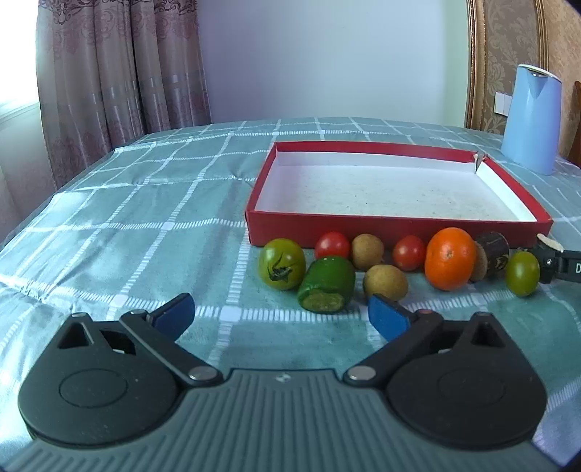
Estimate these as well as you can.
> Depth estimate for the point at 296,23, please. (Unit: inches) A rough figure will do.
Estimated at 36 in.
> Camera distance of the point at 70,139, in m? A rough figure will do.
About 0.65 m from the camera.
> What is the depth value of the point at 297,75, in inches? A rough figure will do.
Around 42 in.
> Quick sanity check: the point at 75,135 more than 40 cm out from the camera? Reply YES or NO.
YES.
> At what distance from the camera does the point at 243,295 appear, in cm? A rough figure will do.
Around 18 cm.
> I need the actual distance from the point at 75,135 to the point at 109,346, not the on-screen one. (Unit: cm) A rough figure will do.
It comes to 95 cm.
